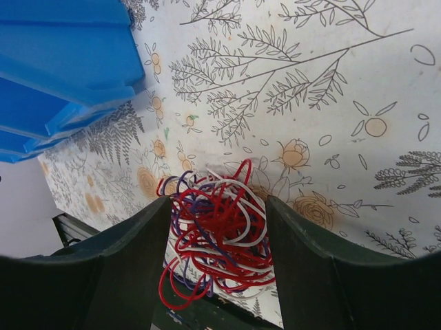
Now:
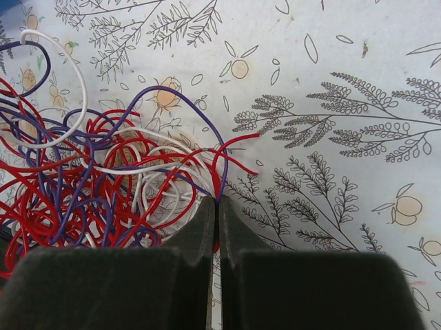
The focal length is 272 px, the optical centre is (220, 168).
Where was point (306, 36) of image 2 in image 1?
out of view
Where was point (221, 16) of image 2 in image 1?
[345, 77]
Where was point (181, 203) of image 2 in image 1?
hidden
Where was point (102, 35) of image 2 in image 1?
[219, 107]
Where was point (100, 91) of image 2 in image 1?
[224, 154]
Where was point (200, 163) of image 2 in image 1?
[339, 218]
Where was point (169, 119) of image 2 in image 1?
[299, 177]
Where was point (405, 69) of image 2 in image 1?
out of view
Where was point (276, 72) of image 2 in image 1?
[425, 127]
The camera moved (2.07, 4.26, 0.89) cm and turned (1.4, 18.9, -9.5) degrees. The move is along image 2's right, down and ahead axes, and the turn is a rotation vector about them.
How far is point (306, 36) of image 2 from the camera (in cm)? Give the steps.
Same point in image 1: out of view, so can't triangulate
Estimated depth ≈ 11.9 cm
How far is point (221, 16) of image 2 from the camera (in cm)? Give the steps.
Same point in image 1: (345, 77)
Lens distortion: small
Without the rotation = (345, 77) rotated by (-1.4, -18.9, 9.5) degrees = (258, 105)
Shift in y = 105 - 16 = 89 px
Pixels from centre = 105 - 168 = -63 px
Depth = (focal length · move down - pixels from centre · move ahead) / shift = (272 · 4.26 - (-63) · 0.89) / 89 = (1158.72 - (-56.07)) / 89 = 1214.79 / 89 = 13.6 cm
